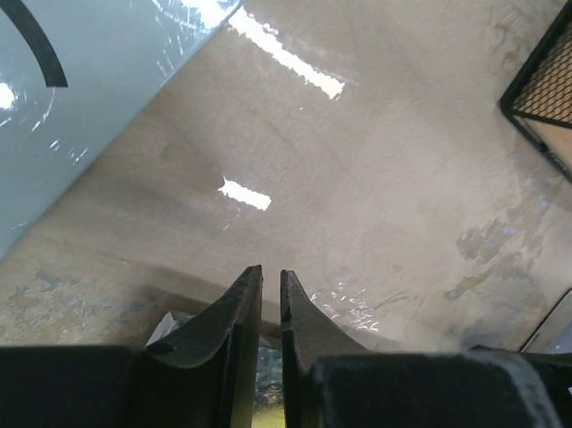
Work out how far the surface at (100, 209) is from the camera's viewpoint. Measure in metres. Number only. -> 0.157
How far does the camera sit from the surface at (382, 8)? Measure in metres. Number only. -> 0.168
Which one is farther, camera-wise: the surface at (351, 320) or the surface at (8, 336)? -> surface at (351, 320)
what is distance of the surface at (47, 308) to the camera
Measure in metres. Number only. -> 0.167
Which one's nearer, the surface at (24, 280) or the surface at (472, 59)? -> surface at (24, 280)
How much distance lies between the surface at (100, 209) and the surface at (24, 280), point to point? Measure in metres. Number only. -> 0.044
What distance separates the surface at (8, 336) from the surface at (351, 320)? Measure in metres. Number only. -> 0.198
